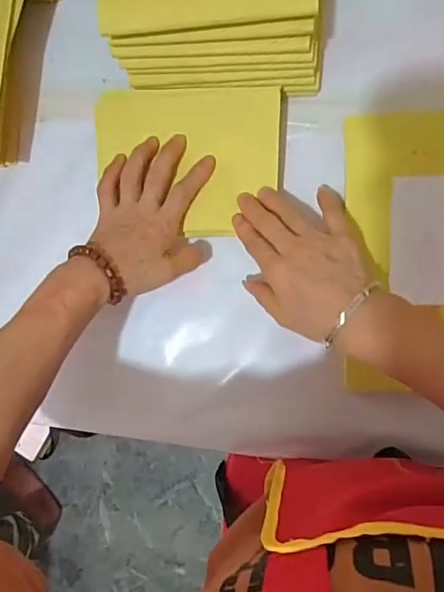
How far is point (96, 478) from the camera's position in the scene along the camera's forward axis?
1436 millimetres

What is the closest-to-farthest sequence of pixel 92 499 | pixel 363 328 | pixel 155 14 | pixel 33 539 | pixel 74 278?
pixel 363 328 → pixel 74 278 → pixel 155 14 → pixel 33 539 → pixel 92 499

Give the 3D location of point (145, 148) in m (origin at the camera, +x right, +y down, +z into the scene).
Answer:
(-0.067, -0.129, 0.414)

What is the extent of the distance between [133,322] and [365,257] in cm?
22.2

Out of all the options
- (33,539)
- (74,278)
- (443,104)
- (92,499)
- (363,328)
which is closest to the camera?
(363,328)

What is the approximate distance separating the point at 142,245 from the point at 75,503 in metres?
1.30

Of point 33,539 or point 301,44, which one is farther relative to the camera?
point 33,539

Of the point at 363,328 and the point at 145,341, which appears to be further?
the point at 145,341

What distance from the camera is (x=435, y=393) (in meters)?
0.30

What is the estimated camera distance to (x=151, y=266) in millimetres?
380

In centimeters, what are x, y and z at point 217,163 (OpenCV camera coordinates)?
(-0.4, -11.7, 42.1)

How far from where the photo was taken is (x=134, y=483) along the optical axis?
4.602 ft

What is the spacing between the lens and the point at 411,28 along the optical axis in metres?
0.45

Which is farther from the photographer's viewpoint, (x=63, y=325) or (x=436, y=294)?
(x=436, y=294)

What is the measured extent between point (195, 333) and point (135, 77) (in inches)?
9.33

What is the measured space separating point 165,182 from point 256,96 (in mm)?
105

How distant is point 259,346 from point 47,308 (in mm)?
200

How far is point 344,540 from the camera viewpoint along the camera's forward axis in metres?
0.19

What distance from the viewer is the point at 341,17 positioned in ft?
1.53

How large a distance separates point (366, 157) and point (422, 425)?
0.746 feet

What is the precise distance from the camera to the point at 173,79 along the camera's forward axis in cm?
40.9

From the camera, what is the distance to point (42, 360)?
1.080ft

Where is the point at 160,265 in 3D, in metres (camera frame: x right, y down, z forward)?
(-0.049, -0.025, 0.382)
